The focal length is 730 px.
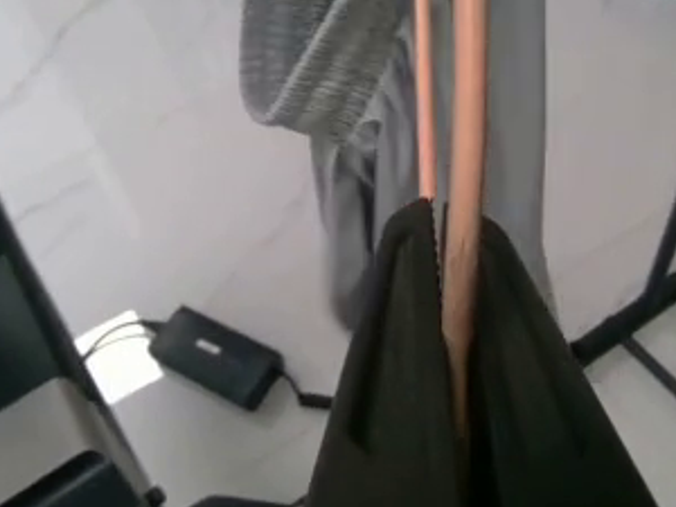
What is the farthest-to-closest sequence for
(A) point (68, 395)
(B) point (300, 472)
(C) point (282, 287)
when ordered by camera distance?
1. (C) point (282, 287)
2. (B) point (300, 472)
3. (A) point (68, 395)

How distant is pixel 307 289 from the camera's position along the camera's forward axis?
1.261 m

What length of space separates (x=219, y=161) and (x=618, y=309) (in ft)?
2.626

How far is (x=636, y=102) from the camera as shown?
1.464 metres

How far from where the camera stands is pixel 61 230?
1.414m

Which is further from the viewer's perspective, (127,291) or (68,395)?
(127,291)

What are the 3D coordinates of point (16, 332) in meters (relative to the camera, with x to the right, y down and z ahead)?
(-0.186, 0.046, 0.433)

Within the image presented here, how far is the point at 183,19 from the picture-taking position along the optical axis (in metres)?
1.725

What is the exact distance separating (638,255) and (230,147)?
2.644ft

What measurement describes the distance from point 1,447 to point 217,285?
90.7 cm

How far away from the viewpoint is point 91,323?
128.2cm

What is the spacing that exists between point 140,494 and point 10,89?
4.988ft

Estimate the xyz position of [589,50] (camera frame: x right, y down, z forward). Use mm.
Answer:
(560, -451, 1572)

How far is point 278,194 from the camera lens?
1388mm

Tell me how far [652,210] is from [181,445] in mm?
919

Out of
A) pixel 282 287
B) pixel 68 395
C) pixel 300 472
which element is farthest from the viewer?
pixel 282 287

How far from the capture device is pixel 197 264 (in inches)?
52.06

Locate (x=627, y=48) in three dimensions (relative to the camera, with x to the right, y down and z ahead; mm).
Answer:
(642, -453, 1557)

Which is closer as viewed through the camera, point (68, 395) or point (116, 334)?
point (68, 395)

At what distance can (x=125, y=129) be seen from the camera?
60.90 inches

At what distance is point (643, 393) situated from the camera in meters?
1.104

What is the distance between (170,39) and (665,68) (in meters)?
1.105

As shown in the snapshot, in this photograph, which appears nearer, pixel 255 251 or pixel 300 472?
pixel 300 472
